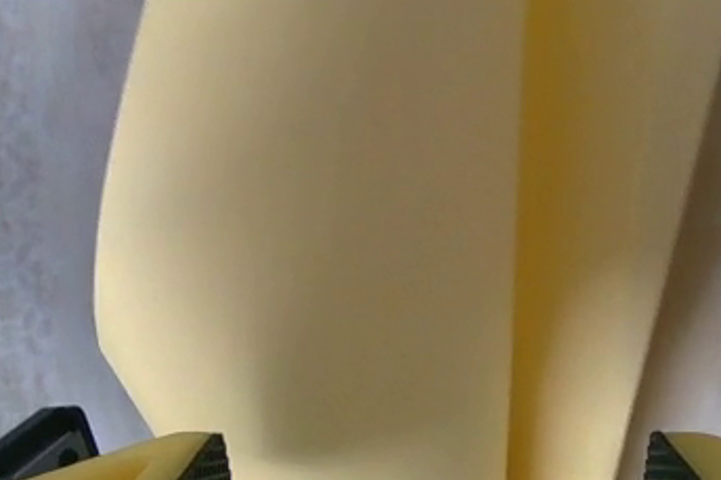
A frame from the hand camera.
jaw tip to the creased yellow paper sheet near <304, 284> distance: 0.04 metres
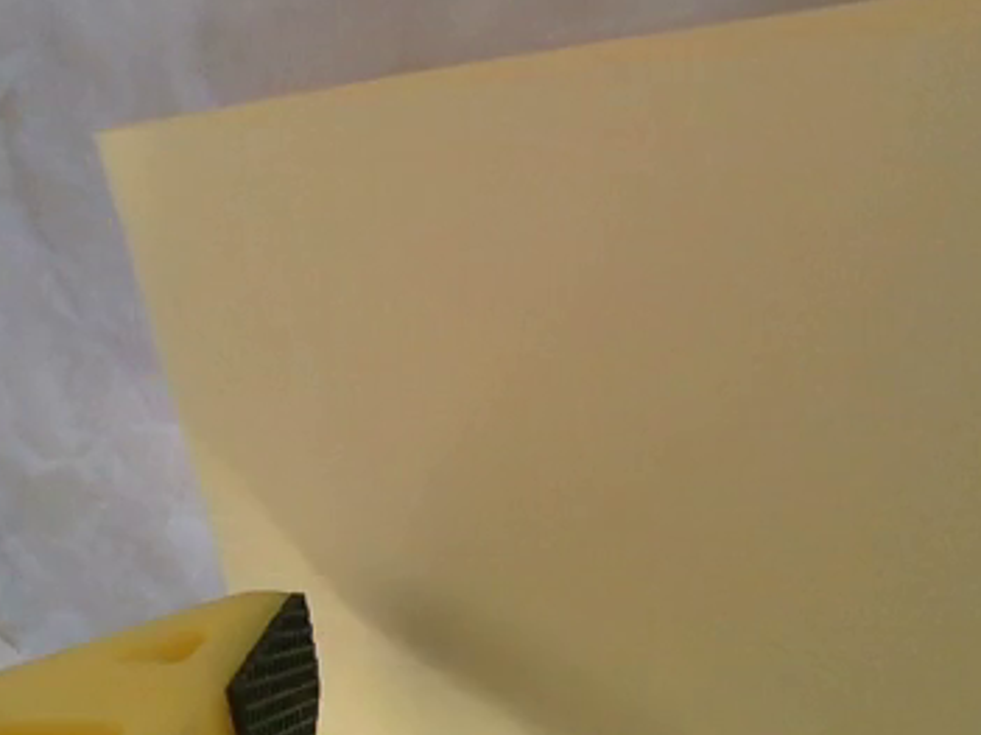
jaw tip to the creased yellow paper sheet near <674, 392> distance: 0.02 metres
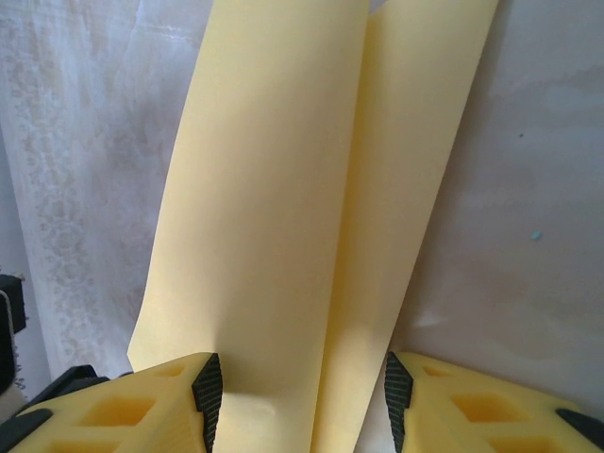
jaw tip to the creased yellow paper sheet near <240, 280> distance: 0.04 metres
